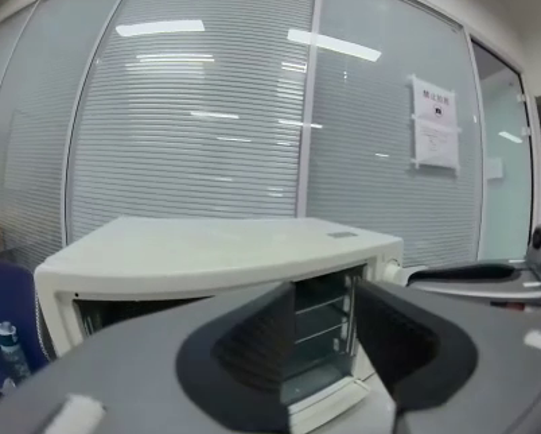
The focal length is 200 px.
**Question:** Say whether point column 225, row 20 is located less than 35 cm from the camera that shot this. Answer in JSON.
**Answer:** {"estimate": false}

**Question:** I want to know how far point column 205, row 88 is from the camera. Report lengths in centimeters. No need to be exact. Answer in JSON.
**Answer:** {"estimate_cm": 70}

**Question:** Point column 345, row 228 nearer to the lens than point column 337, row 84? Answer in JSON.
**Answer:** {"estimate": true}

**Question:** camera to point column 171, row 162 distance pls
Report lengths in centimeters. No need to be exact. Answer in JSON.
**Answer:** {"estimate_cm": 74}

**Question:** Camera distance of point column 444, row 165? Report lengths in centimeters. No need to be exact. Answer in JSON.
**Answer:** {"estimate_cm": 73}

